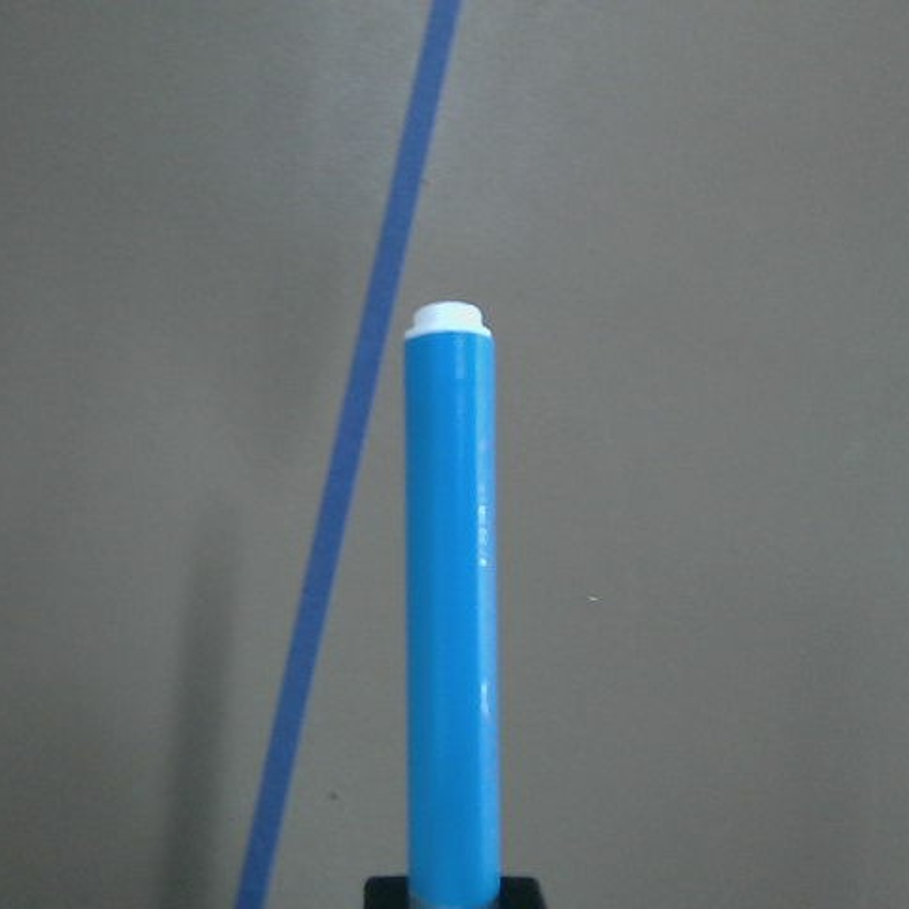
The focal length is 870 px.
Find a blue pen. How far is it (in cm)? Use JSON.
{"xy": [447, 341], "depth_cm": 14.2}
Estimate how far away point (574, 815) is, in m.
0.323
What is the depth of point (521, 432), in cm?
31.2
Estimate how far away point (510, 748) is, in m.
0.317
